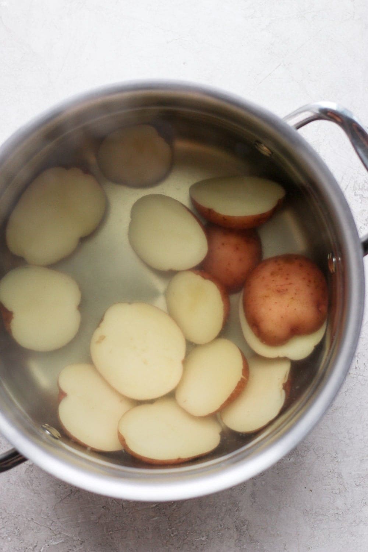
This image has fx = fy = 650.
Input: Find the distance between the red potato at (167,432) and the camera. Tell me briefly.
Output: I'd say 41.7 centimetres.
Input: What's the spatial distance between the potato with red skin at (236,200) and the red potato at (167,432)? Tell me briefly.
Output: Roughly 16.0 centimetres in a straight line.
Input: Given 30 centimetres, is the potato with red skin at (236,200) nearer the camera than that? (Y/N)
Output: N
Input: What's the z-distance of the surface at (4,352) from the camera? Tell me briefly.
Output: It's about 43.8 centimetres away.
